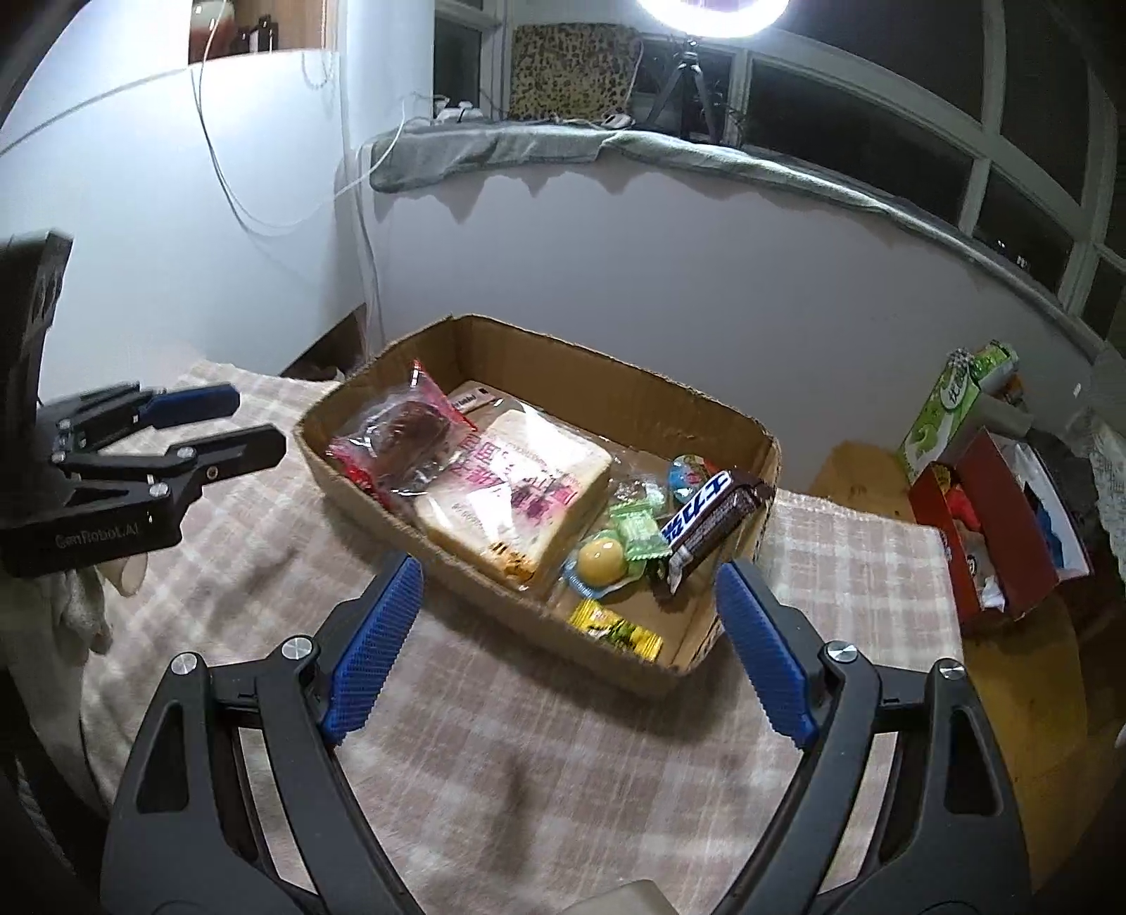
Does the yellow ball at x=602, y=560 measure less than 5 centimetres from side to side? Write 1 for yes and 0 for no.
1

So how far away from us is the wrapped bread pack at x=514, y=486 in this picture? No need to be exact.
Approximately 24 centimetres

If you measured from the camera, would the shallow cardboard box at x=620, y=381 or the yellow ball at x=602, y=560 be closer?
The yellow ball

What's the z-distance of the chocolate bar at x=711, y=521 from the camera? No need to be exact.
Approximately 21 centimetres

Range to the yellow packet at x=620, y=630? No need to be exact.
Approximately 20 centimetres

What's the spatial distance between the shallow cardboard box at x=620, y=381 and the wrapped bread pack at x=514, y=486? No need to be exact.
Approximately 11 centimetres

